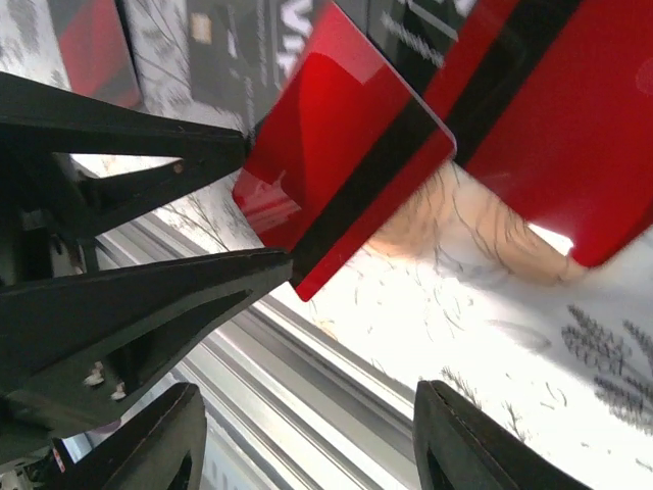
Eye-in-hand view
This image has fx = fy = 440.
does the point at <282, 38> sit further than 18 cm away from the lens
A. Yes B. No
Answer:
B. No
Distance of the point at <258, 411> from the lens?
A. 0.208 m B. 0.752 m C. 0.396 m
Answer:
A. 0.208 m
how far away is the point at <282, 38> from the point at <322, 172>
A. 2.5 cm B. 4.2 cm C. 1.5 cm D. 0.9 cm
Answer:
B. 4.2 cm
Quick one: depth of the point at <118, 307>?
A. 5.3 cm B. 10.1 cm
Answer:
B. 10.1 cm
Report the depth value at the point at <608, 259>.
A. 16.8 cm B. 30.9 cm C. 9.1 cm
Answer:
C. 9.1 cm
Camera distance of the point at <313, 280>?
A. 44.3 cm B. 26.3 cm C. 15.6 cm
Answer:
C. 15.6 cm
